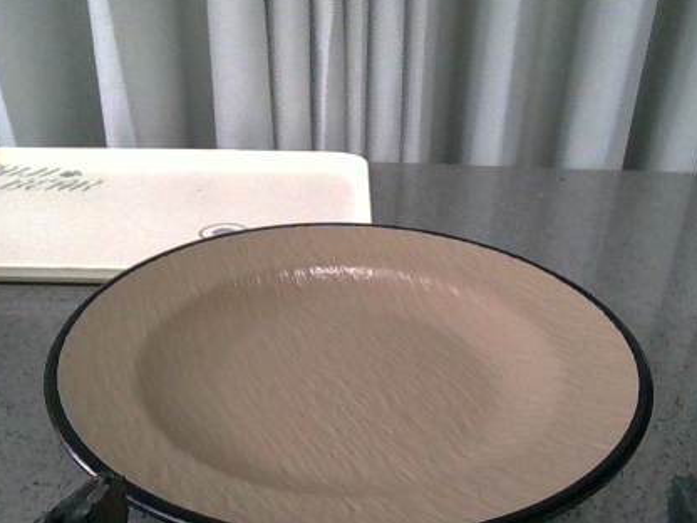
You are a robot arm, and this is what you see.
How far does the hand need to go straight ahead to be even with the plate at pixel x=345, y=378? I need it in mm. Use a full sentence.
The gripper's remaining advance to be level with the plate at pixel x=345, y=378 is 171 millimeters.
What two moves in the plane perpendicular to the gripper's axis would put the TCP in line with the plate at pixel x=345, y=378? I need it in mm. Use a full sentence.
The in-plane displacement from the gripper axis to the plate at pixel x=345, y=378 amounts to 1 millimeter to the left and 89 millimeters down.
